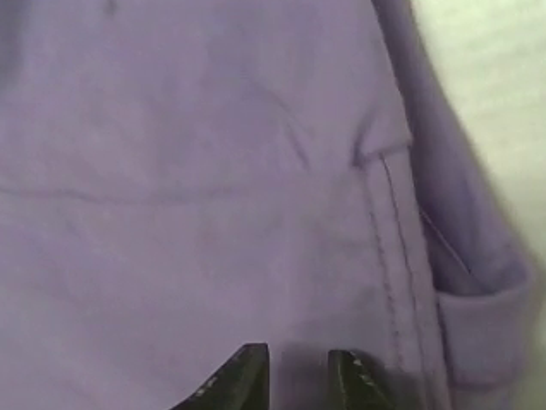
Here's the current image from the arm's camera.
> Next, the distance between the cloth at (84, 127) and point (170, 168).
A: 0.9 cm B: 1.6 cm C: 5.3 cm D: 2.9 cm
D: 2.9 cm
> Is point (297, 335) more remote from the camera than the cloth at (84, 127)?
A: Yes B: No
B: No
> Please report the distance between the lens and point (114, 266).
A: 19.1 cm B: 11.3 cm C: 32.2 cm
A: 19.1 cm
